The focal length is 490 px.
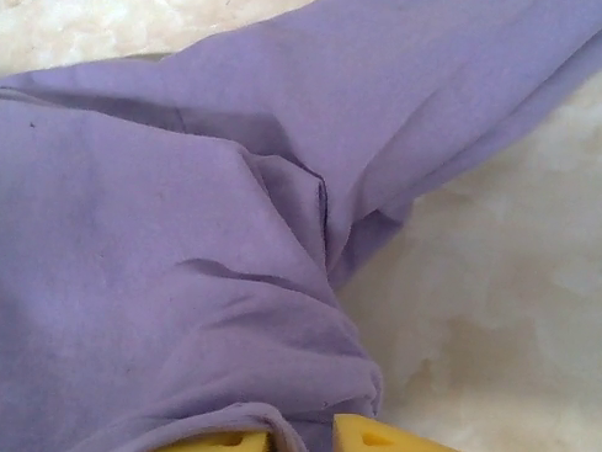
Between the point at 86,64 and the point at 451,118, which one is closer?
the point at 451,118

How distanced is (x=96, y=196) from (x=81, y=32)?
0.137 m

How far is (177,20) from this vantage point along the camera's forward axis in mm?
241

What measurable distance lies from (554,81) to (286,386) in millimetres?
129

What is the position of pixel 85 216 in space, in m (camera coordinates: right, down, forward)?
(-0.076, -0.003, 0.171)

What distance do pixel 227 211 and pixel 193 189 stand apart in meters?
0.014

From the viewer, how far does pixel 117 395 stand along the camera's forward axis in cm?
14.9

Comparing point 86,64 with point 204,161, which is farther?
point 86,64

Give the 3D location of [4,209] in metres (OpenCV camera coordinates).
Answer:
(-0.113, -0.006, 0.184)

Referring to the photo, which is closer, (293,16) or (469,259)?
(469,259)

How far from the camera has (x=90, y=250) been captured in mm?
169

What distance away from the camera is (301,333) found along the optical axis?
0.433ft

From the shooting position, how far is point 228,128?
181 millimetres

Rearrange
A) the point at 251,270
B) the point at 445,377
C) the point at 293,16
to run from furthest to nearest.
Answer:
the point at 293,16 > the point at 445,377 > the point at 251,270

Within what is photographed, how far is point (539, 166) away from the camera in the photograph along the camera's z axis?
17.2cm

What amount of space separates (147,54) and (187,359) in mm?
174

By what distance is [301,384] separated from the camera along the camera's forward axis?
0.362ft

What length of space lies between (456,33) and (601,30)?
0.155 ft

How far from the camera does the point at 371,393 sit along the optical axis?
12.8 cm

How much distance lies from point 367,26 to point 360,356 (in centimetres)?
11.5

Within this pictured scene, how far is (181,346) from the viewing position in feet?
0.445

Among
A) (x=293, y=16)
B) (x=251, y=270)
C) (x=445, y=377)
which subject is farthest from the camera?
(x=293, y=16)

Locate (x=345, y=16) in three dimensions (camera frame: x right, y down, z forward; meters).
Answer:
(0.016, -0.078, 0.184)
